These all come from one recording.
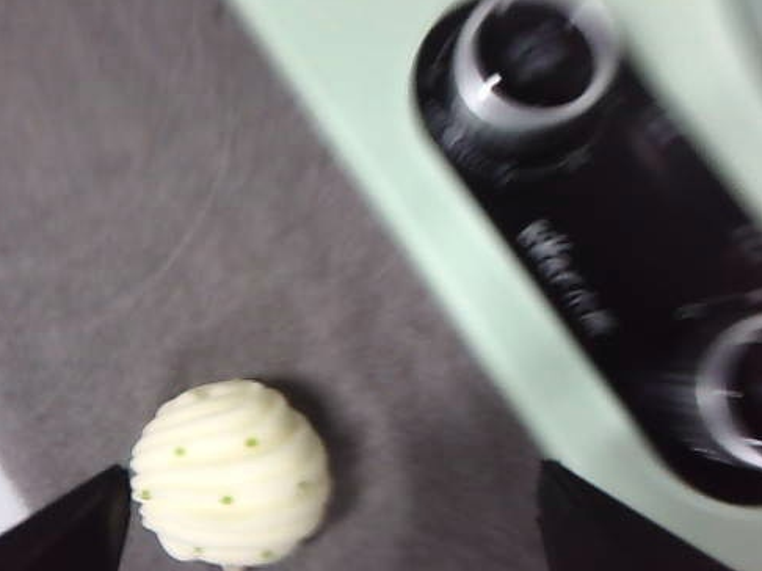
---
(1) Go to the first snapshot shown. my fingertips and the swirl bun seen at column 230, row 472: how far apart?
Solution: approx. 7.4 centimeters
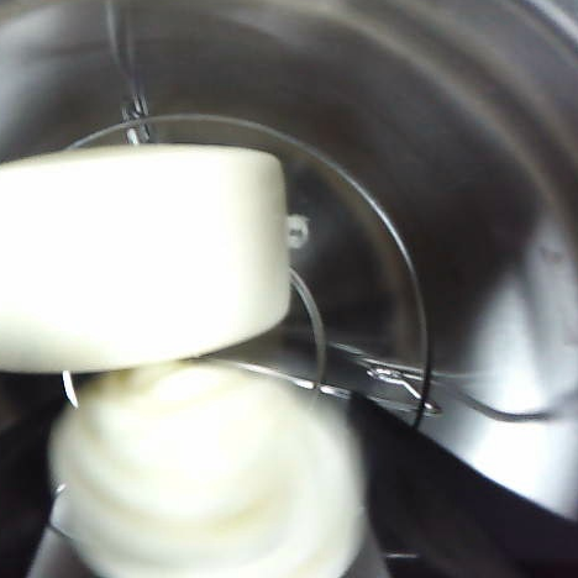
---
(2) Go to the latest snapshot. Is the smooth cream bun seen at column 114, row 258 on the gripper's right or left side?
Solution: left
